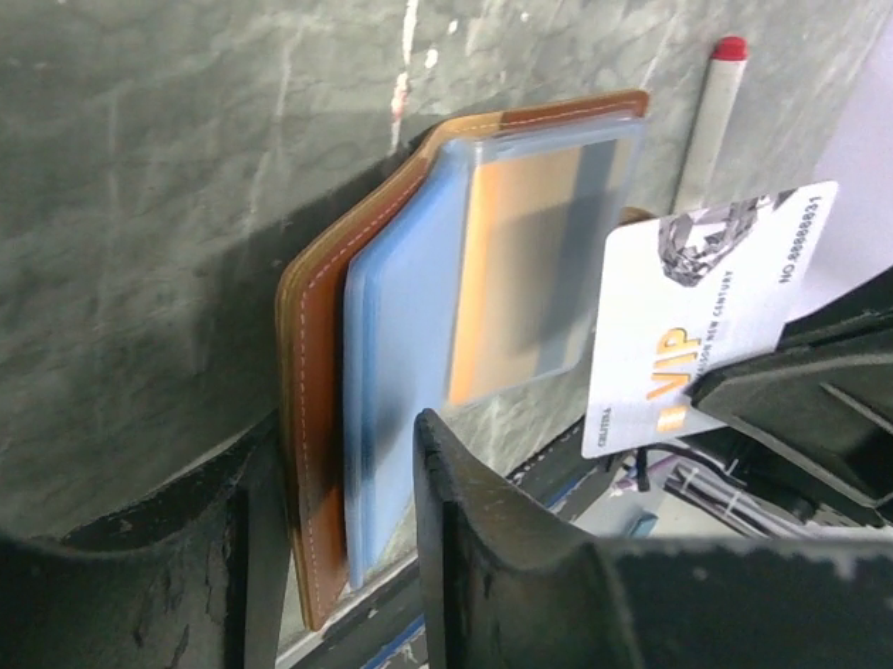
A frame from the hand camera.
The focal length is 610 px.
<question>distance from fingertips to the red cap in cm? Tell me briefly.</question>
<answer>Right now, the red cap is 23.3 centimetres from the gripper tips.</answer>
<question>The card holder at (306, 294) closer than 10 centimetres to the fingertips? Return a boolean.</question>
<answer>True</answer>
